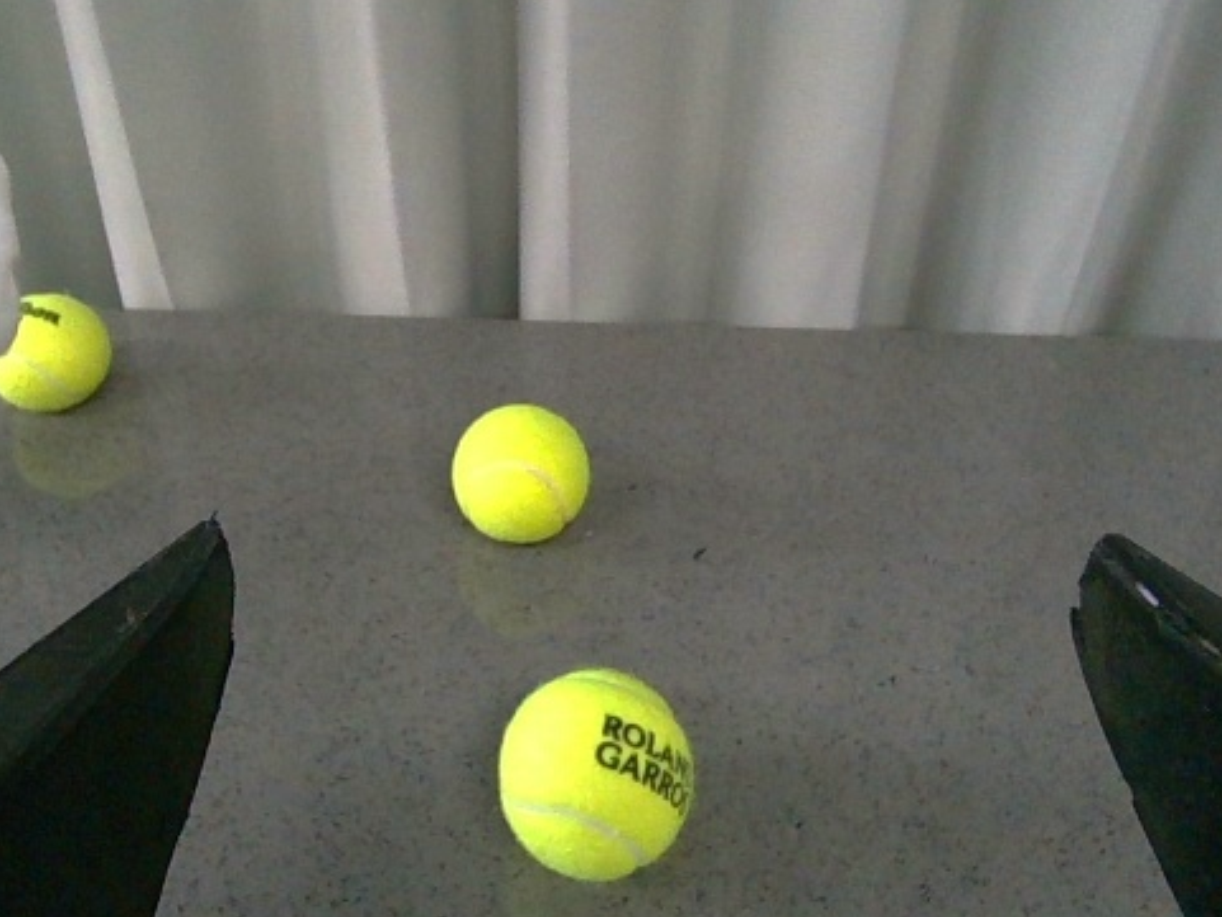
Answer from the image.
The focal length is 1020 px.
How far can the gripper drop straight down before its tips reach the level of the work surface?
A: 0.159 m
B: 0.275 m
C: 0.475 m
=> B
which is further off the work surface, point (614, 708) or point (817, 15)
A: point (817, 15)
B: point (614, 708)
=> A
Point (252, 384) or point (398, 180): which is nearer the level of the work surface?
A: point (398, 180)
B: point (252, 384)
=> B
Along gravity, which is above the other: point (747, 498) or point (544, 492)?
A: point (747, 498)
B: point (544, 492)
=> B
